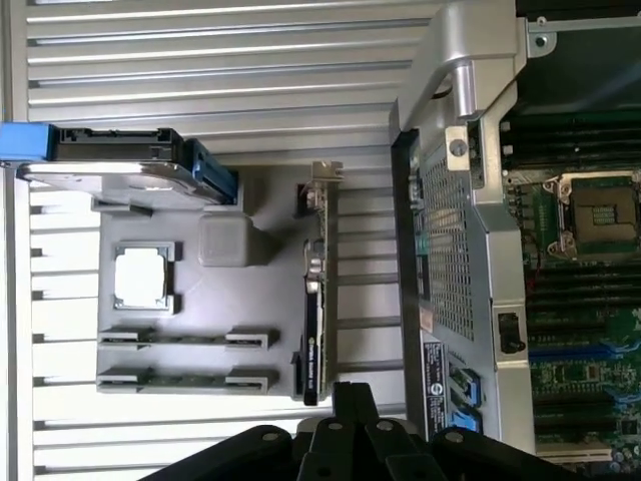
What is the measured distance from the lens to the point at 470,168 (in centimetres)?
21.1

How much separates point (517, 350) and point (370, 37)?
0.31m

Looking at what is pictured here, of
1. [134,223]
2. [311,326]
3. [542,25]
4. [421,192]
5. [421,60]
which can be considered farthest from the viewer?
[134,223]

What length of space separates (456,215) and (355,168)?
15.1cm

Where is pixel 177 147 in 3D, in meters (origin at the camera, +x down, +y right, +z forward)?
(-0.054, -0.078, 0.216)

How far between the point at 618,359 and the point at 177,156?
38.8 cm

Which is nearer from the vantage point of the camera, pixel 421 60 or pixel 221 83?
pixel 421 60

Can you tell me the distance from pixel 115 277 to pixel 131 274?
0.048 feet

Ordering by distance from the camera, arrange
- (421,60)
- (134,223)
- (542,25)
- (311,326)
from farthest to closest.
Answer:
(134,223) > (311,326) > (421,60) > (542,25)

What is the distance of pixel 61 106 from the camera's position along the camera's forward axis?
14.80 inches

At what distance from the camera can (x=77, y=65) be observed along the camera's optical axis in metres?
0.38

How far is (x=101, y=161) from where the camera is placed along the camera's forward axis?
0.21 m

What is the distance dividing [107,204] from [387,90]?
26.8 cm

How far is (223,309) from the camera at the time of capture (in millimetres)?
355

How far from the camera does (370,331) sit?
36.3 cm

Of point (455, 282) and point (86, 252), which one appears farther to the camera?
point (86, 252)

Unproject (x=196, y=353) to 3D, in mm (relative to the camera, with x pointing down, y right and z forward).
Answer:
(97, -111, 354)

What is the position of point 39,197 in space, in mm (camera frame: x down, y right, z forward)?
(-45, -267, 371)

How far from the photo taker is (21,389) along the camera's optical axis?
363 mm

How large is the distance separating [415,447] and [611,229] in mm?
343

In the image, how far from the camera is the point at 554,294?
1.115 ft

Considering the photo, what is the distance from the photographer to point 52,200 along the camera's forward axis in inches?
14.60

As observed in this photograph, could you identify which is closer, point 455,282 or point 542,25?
point 542,25
